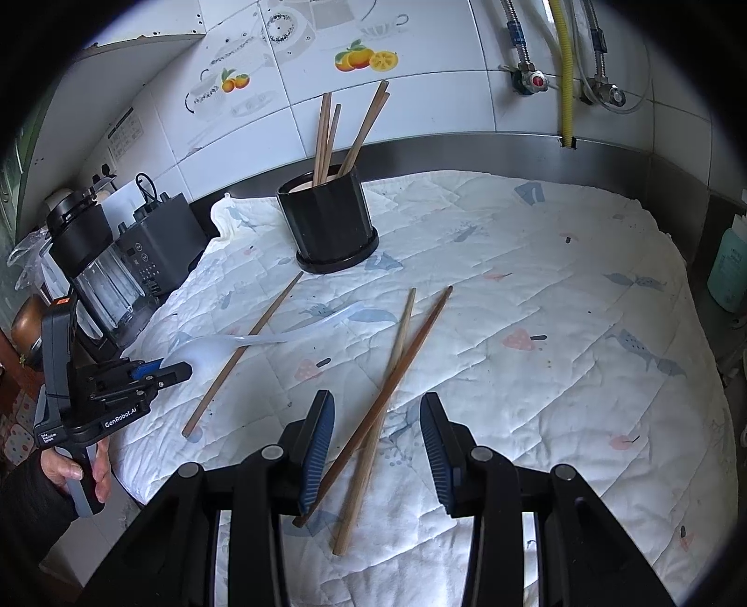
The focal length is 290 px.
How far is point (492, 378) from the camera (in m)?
0.189
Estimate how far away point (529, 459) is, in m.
0.141
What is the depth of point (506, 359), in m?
0.198
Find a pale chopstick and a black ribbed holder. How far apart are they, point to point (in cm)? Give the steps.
Pale chopstick: pixel (227, 370), depth: about 25.7 cm
Black ribbed holder: pixel (327, 218), depth: about 29.9 cm
Difference in the image plane: about 18.8 cm
Depth difference = 29.9 - 25.7 = 4.2 cm
Straight-line distance = sqrt(difference in the image plane^2 + depth difference^2) = sqrt(18.8^2 + 4.2^2) = 19.3 cm
